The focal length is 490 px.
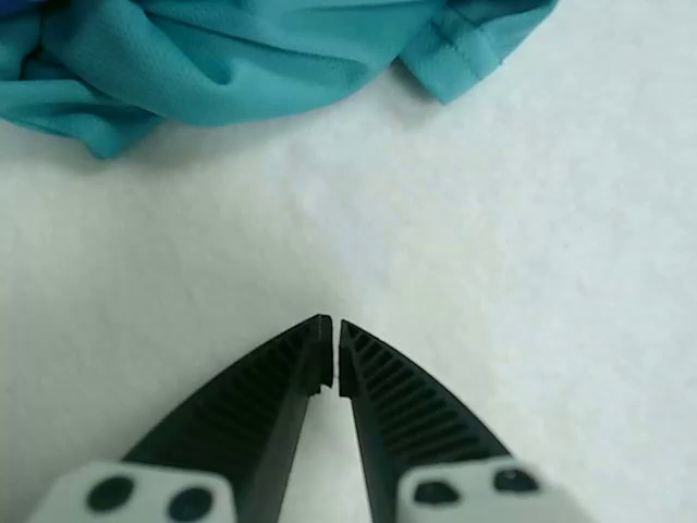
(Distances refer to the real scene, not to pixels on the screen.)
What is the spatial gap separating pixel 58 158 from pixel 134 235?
32mm

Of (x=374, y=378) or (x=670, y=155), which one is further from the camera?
(x=670, y=155)

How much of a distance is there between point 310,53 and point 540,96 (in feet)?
0.23

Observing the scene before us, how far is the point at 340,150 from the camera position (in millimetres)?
145

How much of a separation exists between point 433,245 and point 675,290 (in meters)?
0.07

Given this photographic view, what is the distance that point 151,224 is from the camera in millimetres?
142

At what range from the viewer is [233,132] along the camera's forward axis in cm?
14.5

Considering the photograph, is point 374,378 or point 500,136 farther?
point 500,136

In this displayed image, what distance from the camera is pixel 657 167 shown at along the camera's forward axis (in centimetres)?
14.7

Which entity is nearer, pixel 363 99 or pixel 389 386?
pixel 389 386

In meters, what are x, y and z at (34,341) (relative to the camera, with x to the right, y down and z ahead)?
(-0.091, 0.022, 0.138)

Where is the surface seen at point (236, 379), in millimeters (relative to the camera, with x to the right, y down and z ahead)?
(-26, 25, 103)

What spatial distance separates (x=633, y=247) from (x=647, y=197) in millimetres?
16

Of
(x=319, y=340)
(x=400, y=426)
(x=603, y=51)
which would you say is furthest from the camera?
(x=603, y=51)

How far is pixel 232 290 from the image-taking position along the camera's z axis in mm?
141

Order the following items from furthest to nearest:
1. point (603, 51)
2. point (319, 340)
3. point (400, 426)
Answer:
point (603, 51) → point (319, 340) → point (400, 426)

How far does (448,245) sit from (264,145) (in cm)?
6.2

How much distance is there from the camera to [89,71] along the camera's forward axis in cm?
12.4

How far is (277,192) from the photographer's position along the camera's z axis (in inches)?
5.65

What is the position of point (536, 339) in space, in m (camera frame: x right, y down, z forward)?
(0.051, 0.022, 0.141)

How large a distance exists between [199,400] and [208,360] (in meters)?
0.04

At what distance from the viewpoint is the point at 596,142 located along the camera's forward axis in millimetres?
147

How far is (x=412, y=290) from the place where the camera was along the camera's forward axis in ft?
0.47
